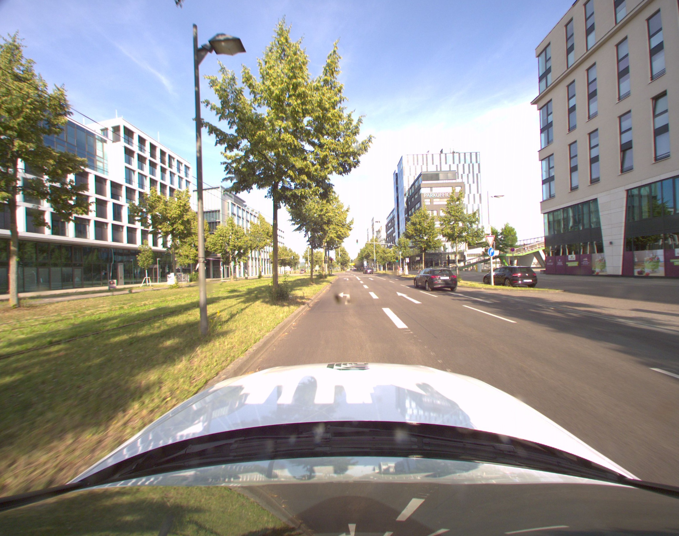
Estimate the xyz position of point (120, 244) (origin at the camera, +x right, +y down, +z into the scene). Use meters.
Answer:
(-36.82, -3.56, 41.72)

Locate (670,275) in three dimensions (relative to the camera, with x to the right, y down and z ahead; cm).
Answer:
(2242, 61, 1744)

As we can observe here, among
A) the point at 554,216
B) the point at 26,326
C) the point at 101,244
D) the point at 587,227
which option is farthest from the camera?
the point at 101,244

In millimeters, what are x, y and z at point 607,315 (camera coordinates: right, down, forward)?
(7859, 1435, 7585)

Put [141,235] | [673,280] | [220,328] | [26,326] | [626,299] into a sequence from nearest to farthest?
1. [220,328]
2. [26,326]
3. [626,299]
4. [673,280]
5. [141,235]

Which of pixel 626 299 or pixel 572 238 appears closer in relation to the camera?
pixel 626 299

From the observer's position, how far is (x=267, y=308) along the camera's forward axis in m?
8.65

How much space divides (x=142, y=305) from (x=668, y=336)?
17.2 metres

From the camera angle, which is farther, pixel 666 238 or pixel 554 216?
pixel 554 216

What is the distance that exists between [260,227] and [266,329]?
37616mm

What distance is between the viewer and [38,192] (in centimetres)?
1172

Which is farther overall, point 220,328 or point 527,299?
point 527,299

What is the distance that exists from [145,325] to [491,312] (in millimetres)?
10360

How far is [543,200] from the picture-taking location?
28.2 metres

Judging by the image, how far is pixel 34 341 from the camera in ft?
18.2

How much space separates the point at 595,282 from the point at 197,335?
24.2 metres

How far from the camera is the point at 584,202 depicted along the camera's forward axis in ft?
77.1

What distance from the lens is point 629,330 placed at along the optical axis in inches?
233

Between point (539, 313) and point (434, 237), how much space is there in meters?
22.2

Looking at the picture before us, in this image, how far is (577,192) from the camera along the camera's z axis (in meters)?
24.1

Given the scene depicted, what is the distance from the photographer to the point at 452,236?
2131cm

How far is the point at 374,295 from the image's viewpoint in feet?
45.0

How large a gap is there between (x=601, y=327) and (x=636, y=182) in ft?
71.7
